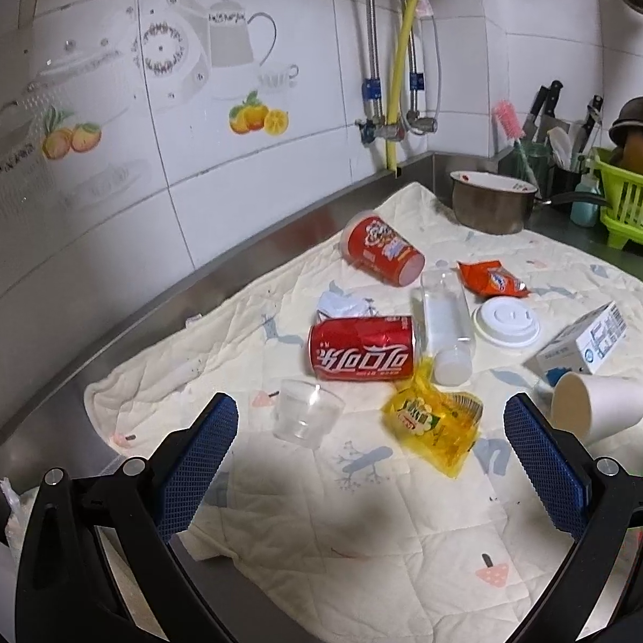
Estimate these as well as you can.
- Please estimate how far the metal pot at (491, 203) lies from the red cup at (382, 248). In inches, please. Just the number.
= 10.2
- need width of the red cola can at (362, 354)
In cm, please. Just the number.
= 6.6
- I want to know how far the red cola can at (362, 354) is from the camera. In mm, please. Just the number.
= 321
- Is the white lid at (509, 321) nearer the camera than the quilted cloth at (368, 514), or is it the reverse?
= quilted cloth
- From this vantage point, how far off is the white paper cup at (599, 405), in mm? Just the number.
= 223
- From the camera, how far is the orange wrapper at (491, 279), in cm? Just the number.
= 42.7
